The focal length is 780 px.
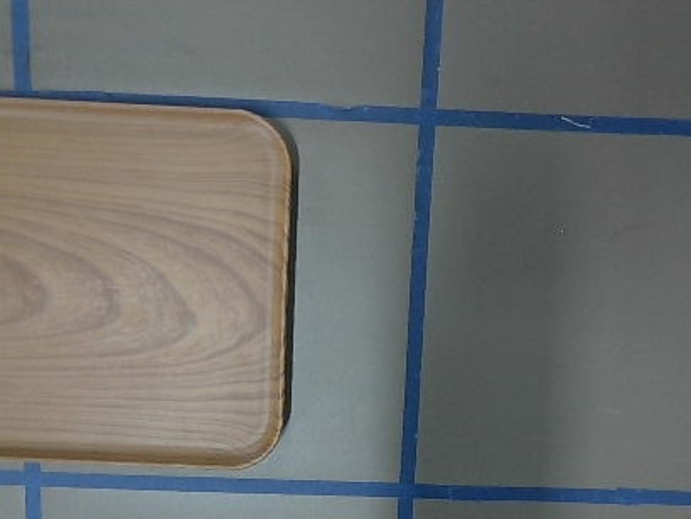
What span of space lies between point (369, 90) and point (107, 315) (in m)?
0.22

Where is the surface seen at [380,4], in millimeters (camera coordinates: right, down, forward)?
(21, -152, 477)

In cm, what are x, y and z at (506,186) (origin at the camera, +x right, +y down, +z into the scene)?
(10.0, -4.6, 48.6)

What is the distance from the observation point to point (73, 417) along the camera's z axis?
50.5 centimetres

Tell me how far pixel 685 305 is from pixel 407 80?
22.7 cm

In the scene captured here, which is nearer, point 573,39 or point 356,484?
point 573,39

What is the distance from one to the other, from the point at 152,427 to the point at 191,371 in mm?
45

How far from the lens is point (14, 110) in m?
0.49

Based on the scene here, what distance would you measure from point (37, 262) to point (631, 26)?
39.1 cm

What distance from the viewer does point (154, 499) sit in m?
0.51

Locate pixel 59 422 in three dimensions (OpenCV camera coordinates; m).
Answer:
(-0.183, 0.105, 0.506)

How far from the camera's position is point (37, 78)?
0.49 meters

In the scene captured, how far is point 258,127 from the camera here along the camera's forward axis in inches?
19.03

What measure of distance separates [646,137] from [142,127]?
1.013ft

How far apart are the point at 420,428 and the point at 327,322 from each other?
0.09 metres

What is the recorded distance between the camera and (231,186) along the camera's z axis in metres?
0.49

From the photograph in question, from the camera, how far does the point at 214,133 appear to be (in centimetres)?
48.5

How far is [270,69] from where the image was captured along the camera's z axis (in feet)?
1.58

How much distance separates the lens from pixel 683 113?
479mm
